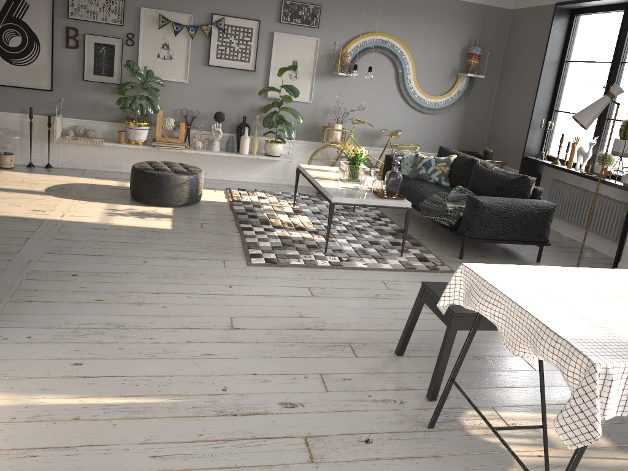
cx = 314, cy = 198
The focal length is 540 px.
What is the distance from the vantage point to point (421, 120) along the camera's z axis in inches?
291

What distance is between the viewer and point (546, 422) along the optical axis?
2140 millimetres

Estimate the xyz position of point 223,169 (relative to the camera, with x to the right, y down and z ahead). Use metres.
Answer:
(-1.16, -0.37, 6.95)

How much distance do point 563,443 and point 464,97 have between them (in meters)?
5.60

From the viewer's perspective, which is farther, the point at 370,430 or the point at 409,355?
the point at 409,355

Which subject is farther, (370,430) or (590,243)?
(590,243)

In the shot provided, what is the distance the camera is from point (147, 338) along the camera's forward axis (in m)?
2.90

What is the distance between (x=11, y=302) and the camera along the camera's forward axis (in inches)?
122

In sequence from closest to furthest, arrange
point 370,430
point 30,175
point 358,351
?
point 370,430
point 358,351
point 30,175

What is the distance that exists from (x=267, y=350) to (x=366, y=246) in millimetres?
2162

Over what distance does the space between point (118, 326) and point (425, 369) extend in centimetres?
171

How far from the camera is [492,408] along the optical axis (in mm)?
2677

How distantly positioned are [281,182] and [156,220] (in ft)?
8.09

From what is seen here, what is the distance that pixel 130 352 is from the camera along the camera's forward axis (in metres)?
2.75

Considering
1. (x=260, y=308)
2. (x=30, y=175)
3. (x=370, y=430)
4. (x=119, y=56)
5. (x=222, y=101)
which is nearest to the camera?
(x=370, y=430)

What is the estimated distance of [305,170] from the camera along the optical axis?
5.50 meters

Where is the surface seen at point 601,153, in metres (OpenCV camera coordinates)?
(3.01, -0.47, 5.67)

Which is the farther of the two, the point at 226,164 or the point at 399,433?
the point at 226,164

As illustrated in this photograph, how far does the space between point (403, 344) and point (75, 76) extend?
16.8ft

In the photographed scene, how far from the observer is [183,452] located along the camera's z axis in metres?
2.11

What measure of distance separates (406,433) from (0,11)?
6.05m

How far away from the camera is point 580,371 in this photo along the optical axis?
5.35 ft

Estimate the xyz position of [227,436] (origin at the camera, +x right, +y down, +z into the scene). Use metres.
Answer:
(-0.36, 0.98, 2.24)
